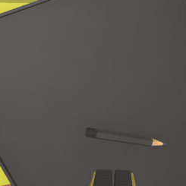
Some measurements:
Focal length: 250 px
Query: Let me check the distance from the spot at <124, 2> to the tray located at <96, 79>. Tell me briefly.
Result: Estimated: 7.3 cm.
Query: What's the camera's distance to the spot at <149, 97>? Tell me briefly.
Result: Roughly 25.0 cm from the viewpoint.
Query: What is the depth value of the tray located at <96, 79>? Tell me briefly.
Result: That's 23.2 cm.
Query: depth of the spot at <124, 2>
Tell me briefly.
Result: It's 22.8 cm away.
Query: Tell me the distance between the camera and the spot at <41, 8>. Tell me briefly.
Result: I'd estimate 21.0 cm.
Query: Range to the spot at <71, 72>? Tell me briefly.
Result: 22.5 cm.
Query: Is the spot at <58, 20> less than 9 cm out from the lens? Write 1 for yes and 0 for no.
Result: 0
